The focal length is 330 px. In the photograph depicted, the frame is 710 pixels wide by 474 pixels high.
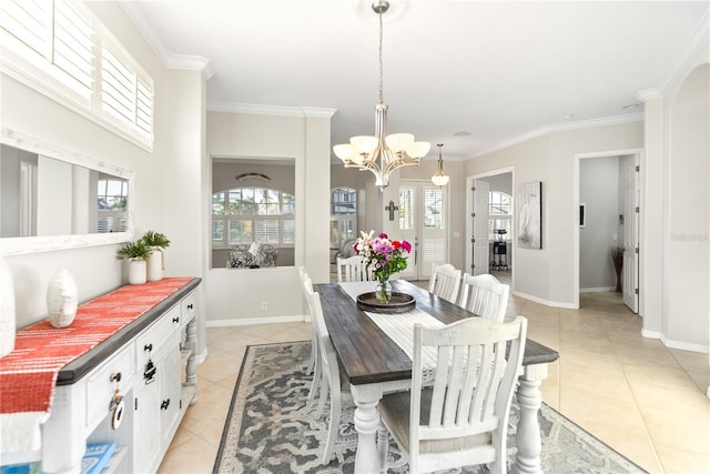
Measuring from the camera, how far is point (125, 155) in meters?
2.22

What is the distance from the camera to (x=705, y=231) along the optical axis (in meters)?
3.28

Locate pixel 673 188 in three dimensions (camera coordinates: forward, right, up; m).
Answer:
(3.41, 3.29, 0.50)

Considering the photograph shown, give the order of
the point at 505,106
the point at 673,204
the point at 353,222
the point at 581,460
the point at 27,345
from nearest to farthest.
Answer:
the point at 27,345 < the point at 581,460 < the point at 673,204 < the point at 505,106 < the point at 353,222

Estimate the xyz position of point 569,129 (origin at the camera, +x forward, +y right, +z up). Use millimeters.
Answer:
(5055, 3286, 1647)

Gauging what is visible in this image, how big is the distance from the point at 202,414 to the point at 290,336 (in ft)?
5.16

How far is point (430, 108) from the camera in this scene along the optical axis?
4.34m

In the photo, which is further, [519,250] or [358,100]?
[519,250]

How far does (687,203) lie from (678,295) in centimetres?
96

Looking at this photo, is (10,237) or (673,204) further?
(673,204)

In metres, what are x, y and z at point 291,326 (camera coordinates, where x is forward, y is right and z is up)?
(4.19, -0.81, -1.14)

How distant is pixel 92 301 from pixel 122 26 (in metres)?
1.85

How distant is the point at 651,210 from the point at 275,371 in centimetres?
443

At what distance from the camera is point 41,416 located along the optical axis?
88cm

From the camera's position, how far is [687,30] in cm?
263

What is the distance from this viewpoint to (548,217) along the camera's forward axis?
5289 millimetres

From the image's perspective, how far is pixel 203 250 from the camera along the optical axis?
331cm

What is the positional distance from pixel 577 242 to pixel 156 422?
222 inches

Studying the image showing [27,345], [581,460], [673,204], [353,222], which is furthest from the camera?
[353,222]

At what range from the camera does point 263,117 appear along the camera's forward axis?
425 cm

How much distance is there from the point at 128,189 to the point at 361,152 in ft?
5.46

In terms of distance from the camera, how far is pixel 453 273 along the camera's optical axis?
2803mm

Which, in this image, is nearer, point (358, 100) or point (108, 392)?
point (108, 392)
